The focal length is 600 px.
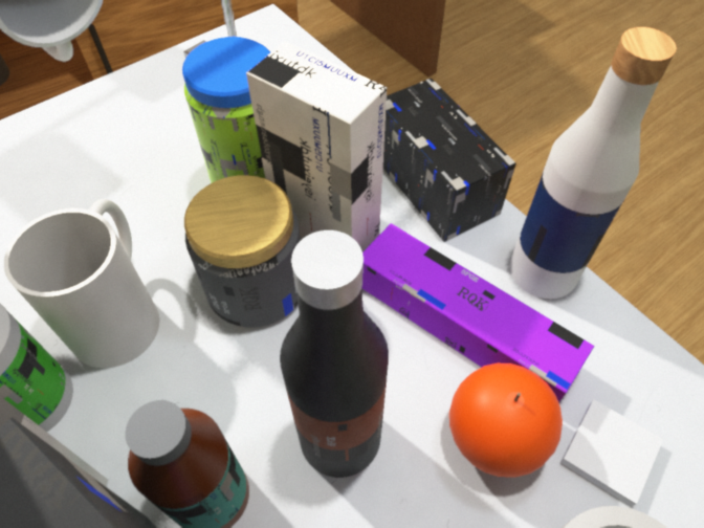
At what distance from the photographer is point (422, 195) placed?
54.1cm

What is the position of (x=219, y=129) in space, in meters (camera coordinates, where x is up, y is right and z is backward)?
(0.102, -0.100, -0.462)

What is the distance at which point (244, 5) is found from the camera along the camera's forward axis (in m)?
1.19

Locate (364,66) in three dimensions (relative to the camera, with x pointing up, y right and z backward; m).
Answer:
(0.626, 0.039, -1.915)

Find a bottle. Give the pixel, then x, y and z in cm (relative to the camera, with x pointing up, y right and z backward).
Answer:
(185,466), at (-10.7, -8.7, -32.1)

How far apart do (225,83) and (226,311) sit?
0.17 meters

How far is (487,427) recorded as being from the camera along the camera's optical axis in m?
0.38

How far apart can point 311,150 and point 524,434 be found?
23.4cm

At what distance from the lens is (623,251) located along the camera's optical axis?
4.940 feet

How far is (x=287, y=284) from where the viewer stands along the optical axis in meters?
0.47

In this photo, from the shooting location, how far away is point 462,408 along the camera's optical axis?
0.40 meters

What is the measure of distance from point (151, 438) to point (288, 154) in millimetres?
220

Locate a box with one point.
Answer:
[322, 140]

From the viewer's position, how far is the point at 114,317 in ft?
1.43

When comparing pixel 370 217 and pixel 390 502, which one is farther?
pixel 370 217

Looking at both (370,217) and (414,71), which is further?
(414,71)

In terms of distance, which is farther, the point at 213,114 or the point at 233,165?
the point at 233,165

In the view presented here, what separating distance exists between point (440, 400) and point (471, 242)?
15.5cm

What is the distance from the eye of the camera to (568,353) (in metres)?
0.44
